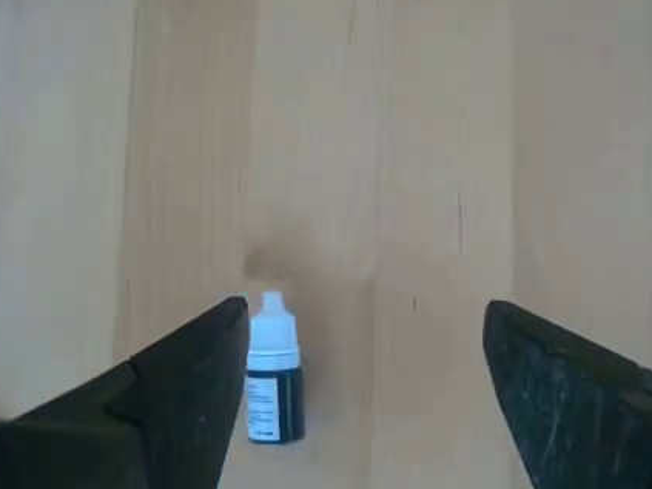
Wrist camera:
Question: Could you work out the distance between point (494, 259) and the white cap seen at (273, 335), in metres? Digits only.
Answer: 0.08

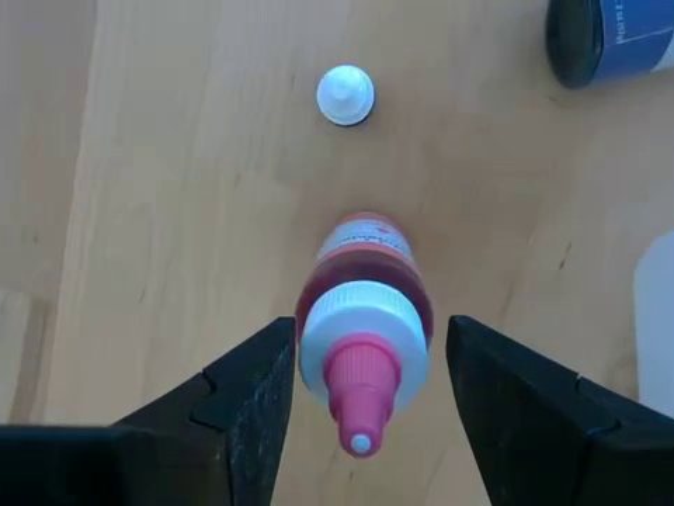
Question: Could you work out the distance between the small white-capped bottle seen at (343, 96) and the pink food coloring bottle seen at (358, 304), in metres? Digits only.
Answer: 0.08

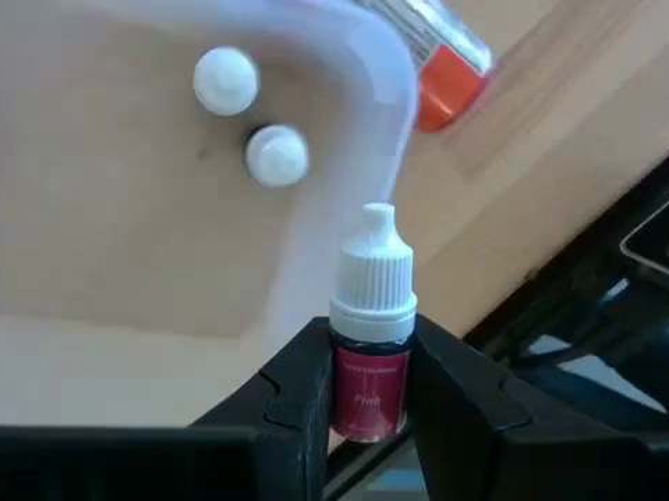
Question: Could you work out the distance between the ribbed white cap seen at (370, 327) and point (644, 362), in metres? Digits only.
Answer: 0.18

